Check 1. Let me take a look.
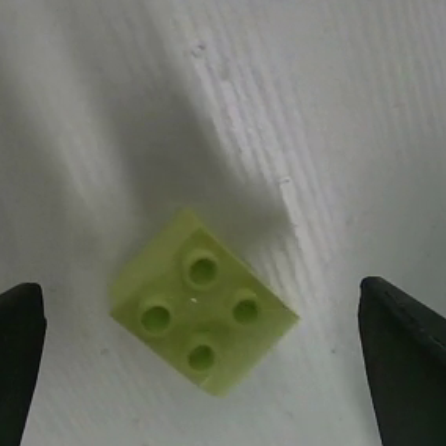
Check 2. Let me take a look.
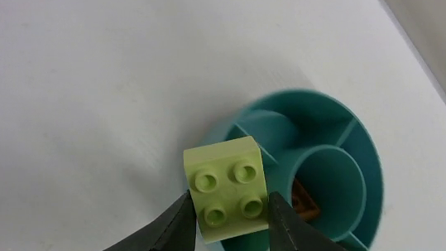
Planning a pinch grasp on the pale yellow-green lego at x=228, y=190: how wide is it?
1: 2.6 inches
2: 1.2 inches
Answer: 2
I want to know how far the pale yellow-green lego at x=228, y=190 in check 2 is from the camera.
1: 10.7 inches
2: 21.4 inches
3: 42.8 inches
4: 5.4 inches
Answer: 4
